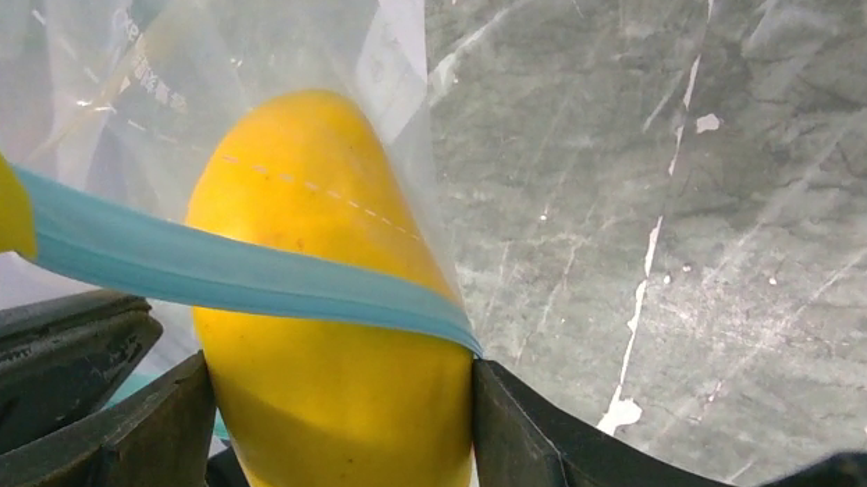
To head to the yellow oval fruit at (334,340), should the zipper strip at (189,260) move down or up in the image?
down
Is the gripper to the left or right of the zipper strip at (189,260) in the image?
right
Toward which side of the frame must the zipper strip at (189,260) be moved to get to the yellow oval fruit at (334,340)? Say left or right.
right
